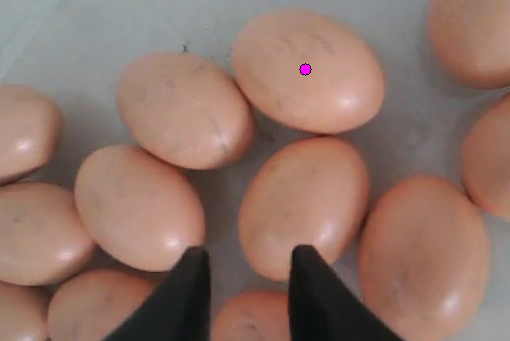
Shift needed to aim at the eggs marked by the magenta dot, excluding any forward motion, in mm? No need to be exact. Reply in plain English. That's 20 millimeters right and 41 millimeters up.
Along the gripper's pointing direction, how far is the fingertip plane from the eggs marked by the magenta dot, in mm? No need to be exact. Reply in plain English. 61 millimeters or so.
